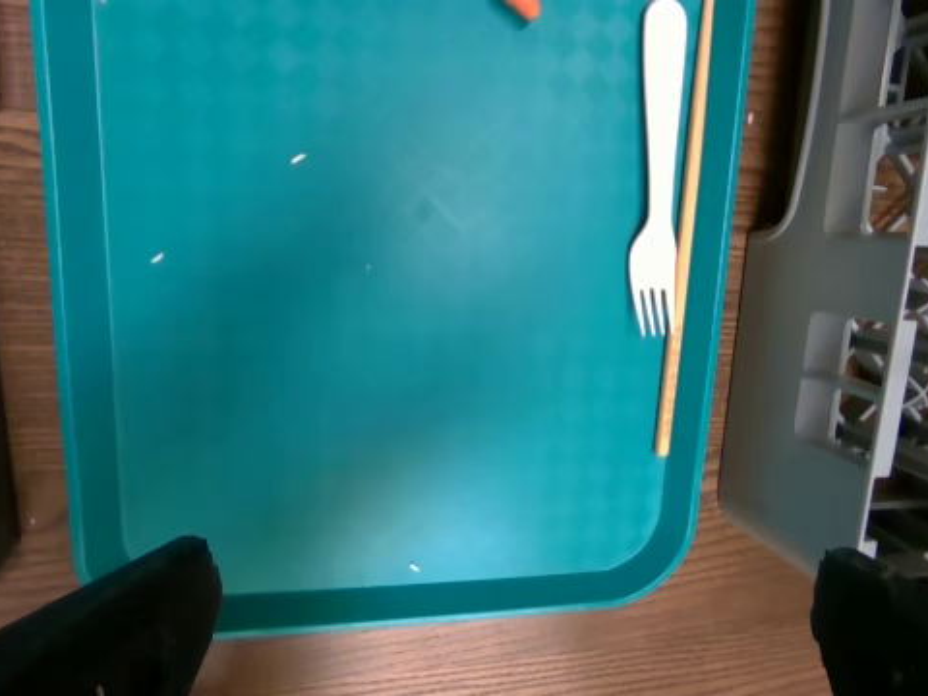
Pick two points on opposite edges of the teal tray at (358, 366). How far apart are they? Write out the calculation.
Physical size ≈ 30.2 cm
Edges: (57, 318), (720, 318)
Apparent size = 720 − 57 = 663 px
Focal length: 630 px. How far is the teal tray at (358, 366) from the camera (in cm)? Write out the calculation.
Distance from the camera = focal length × physical size / apparent size = 630 × 30.2 / 663 = 28.7 cm
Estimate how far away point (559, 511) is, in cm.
33.8
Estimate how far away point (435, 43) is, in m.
0.281
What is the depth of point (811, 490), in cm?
29.2
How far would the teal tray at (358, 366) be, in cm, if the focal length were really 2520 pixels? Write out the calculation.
Distance from the camera = focal length × physical size / apparent size = 2520 × 30.2 / 663 = 114.8 cm
